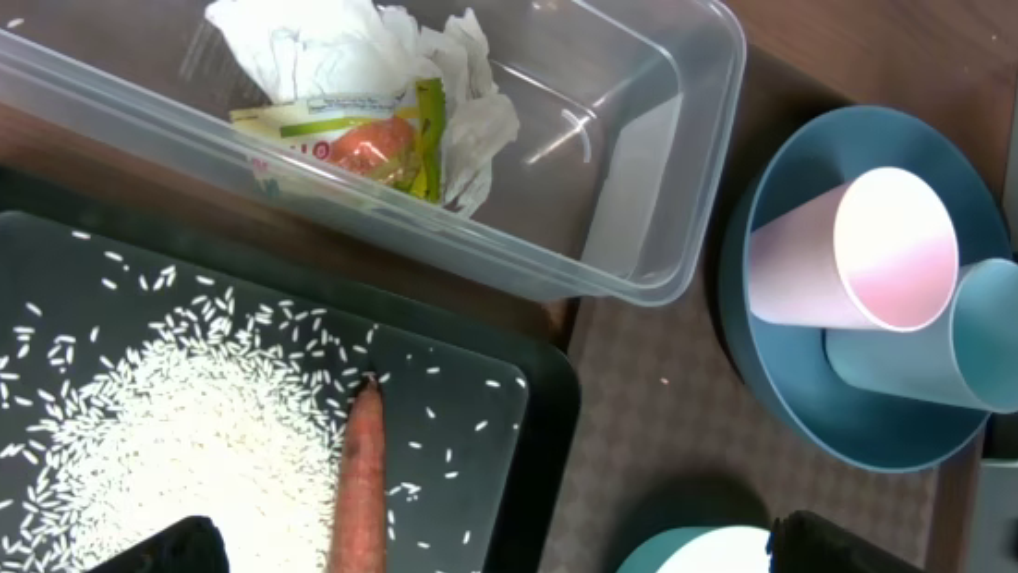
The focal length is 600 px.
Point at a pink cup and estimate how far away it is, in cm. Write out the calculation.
Pixel: (824, 256)
Edge pixels: (853, 182), (853, 328)
Size in the image = 328 - 182 = 146 px
True size ≈ 6.7 cm
Distance = focal length * true size / size in the image = 600 * 6.7 / 146 = 27.5 cm
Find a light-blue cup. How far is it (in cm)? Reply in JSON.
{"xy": [983, 359], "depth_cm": 31.2}
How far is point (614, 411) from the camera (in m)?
0.321
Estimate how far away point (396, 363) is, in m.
0.286
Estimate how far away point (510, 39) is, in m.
0.298
